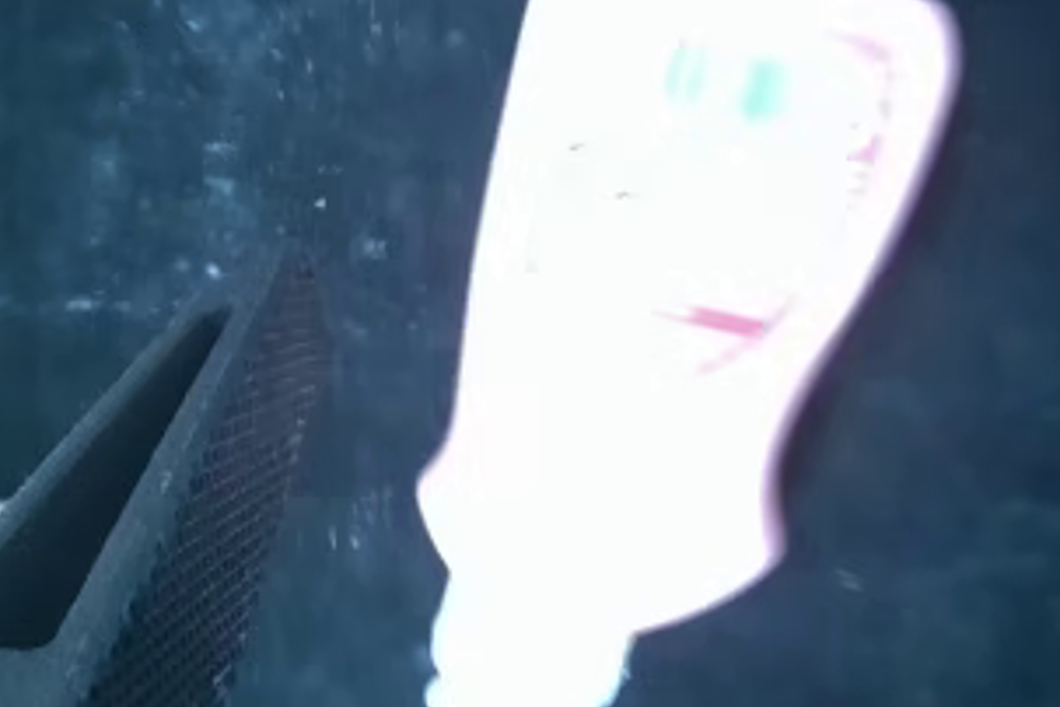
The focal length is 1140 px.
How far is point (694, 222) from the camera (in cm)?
14.0
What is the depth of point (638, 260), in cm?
14.2
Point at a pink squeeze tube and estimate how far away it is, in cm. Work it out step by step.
Location: (732, 75)
Opposite edges: (469, 294), (801, 392)
Apparent size = sqrt((801 - 469)**2 + (392 - 294)**2) = 346 px
True size ~ 4.5 cm
Depth = focal length * true size / apparent size = 1140 * 4.5 / 346 = 14.8 cm
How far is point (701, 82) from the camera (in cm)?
13.6
